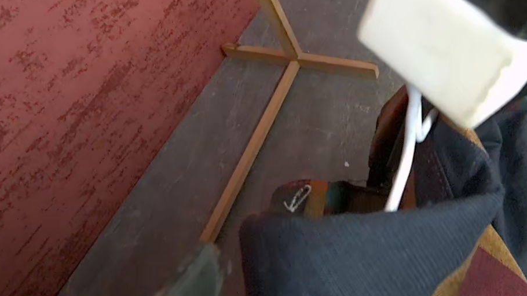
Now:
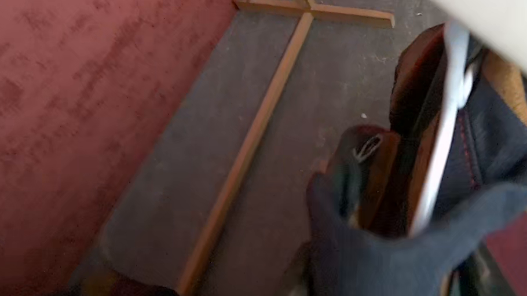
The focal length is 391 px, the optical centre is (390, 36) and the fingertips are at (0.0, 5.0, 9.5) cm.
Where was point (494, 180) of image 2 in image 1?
[457, 197]
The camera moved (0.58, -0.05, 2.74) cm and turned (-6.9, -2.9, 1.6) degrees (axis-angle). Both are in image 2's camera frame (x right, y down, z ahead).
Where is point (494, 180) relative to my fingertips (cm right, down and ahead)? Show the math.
Match in image 1: (457, 197)
Lens distortion: small, but non-square pixels can throw off triangulation
Estimated depth ≈ 9.8 cm
Right of the camera ≈ 2.6 cm
Down from the camera ≈ 3.4 cm
From the fingertips = (right, down, depth) − fingertips = (2.6, 3.4, 9.8) − (0.0, 5.0, 9.5) = (2.6, -1.6, 0.3) cm
Would the fingertips close on that exact spot? maybe
